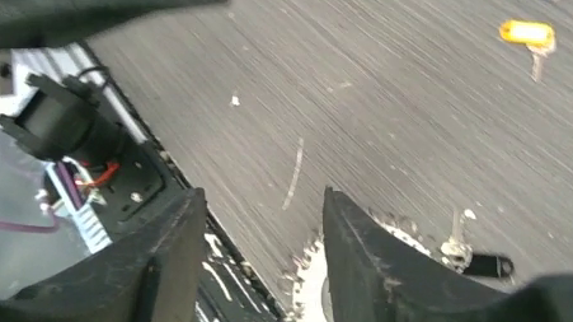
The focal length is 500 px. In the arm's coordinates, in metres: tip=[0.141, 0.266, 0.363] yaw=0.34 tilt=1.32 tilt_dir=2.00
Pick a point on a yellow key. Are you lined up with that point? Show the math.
Yellow key: pixel (519, 32)
Where the gripper would land if lowered vertically: (390, 314)
Gap right in the image: about 0.153 m
Gap up in the image: about 0.260 m
Image right, in the arm's axes = (cos(yaw), sin(yaw)) = (cos(0.34), sin(0.34)) = (0.943, 0.333)
Image up, in the arm's axes = (-sin(yaw), cos(yaw)) = (-0.333, 0.943)
Move = gap right * image right + gap up * image up = 0.153 * (0.943, 0.333) + 0.260 * (-0.333, 0.943) = (0.058, 0.296) m
Target = tip + move = (0.141, 0.266) + (0.058, 0.296) = (0.199, 0.562) m
Distance to move = sqrt(0.058^2 + 0.296^2) = 0.302 m
Lined up (within 0.02 m)? 0.302 >= 0.02, so no
